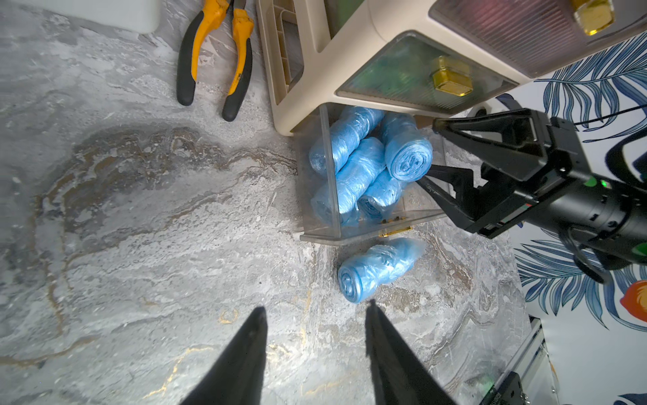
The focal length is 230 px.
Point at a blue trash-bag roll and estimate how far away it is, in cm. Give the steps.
Location: (371, 269)
Edge pixels: (370, 247), (392, 281)
Apparent size = sqrt((392 - 370)^2 + (281 - 247)^2) = 40 px
Physical size: about 4.4 cm
Distance from the camera = focal length * physical size / apparent size = 230 * 4.4 / 40 = 25.3 cm
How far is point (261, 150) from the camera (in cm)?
22.7
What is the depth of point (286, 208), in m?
0.23
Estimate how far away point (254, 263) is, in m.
0.20
